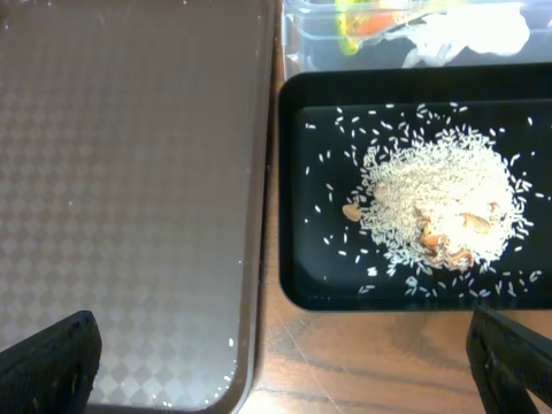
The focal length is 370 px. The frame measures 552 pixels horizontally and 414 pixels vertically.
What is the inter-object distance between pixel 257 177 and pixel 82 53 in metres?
0.22

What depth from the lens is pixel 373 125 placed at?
328mm

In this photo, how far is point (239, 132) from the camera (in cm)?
33.4

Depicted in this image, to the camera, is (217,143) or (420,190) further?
(217,143)

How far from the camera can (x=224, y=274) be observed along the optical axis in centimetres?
30.5

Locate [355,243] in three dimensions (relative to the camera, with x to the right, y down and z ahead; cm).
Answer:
(6.5, 2.9, 30.4)

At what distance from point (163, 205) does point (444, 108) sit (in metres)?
0.26

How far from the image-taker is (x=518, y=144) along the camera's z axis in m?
0.31

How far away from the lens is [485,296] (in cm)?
28.7

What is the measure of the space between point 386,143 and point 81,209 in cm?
27.4

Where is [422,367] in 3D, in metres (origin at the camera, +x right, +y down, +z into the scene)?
(0.111, 0.121, 0.281)

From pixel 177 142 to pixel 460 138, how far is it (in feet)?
0.81

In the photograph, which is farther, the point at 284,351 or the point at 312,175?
the point at 312,175

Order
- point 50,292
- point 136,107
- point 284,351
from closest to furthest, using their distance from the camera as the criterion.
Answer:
point 284,351, point 50,292, point 136,107

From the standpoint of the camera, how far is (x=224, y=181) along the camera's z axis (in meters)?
0.32

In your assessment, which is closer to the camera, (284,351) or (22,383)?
(22,383)

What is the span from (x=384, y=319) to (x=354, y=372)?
0.151ft

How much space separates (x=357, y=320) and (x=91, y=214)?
24.2cm

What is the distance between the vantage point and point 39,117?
13.90 inches

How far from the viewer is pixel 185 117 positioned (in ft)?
1.12

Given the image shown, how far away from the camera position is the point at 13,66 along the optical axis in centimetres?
37.0

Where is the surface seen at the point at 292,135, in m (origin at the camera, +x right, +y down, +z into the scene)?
(0.015, -0.063, 0.330)

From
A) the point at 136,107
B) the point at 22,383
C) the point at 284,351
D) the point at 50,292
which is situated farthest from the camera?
the point at 136,107
